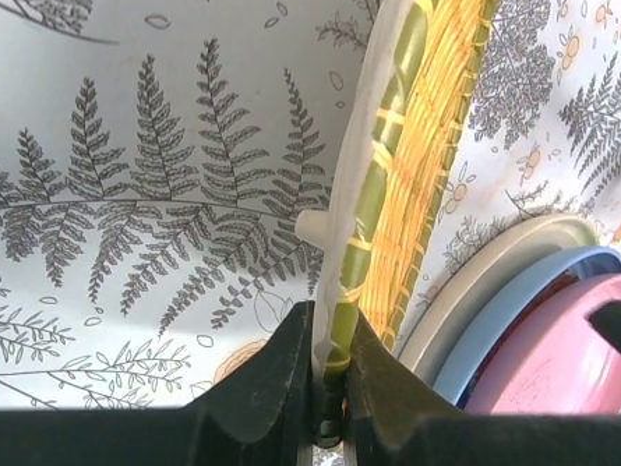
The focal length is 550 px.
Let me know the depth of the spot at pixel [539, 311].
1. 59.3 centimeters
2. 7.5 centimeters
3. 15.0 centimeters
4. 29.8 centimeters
4
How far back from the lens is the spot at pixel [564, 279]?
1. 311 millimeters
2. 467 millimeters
1
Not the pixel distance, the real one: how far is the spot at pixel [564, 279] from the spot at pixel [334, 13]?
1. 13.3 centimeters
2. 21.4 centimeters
2
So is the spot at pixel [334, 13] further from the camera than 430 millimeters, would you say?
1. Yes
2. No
2
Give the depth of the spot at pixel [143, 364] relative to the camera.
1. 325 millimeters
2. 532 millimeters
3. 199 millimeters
3
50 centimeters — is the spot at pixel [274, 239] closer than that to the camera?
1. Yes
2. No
1
